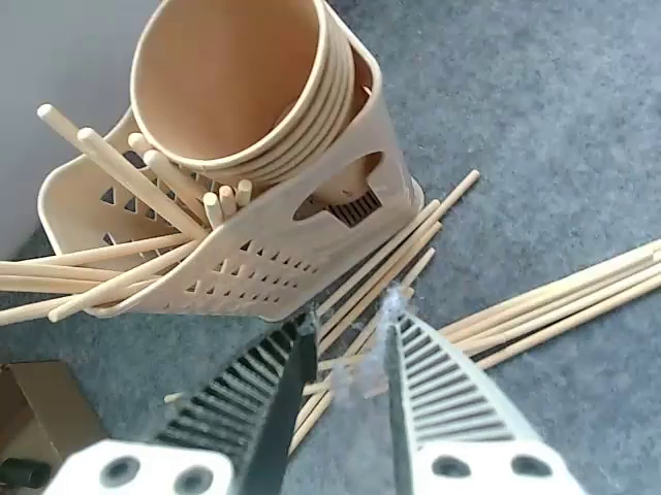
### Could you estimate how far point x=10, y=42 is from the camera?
30.8 cm.

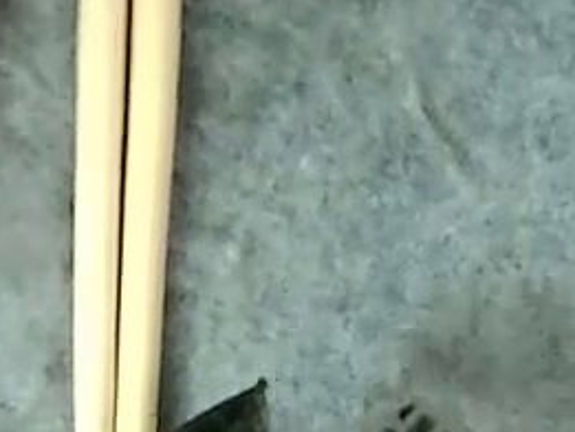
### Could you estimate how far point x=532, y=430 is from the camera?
14.6 cm.

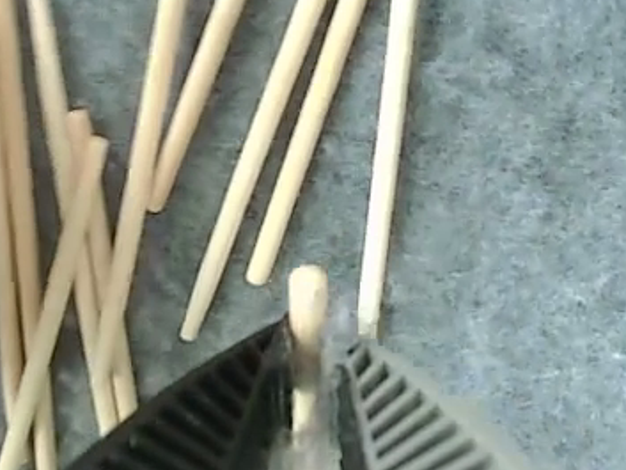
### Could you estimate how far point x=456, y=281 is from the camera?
20.0 cm.

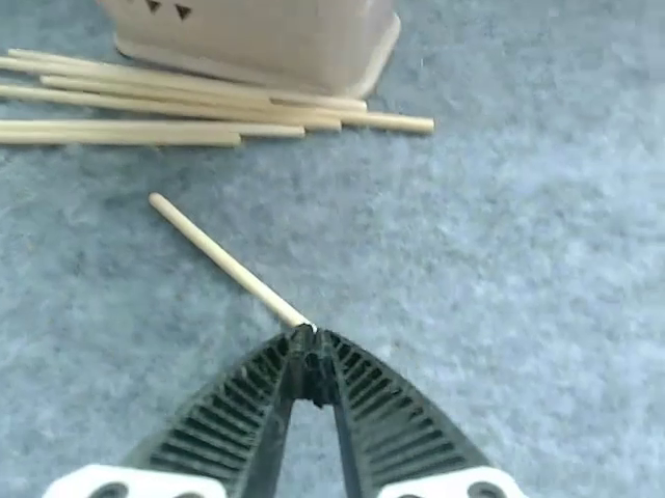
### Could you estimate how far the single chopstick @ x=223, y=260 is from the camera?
18.1 cm.

